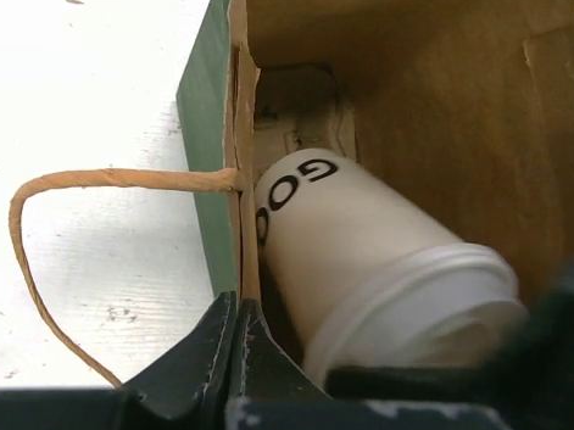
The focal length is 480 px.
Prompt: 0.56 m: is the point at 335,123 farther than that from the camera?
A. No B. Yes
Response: A

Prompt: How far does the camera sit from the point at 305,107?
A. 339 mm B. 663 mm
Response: A

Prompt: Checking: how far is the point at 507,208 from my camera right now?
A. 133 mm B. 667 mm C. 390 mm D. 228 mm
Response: D

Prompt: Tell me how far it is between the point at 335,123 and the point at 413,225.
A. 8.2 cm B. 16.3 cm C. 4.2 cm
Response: B

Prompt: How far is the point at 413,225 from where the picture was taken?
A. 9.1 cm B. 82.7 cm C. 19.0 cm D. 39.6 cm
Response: C

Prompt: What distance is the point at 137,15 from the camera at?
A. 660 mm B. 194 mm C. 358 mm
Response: C

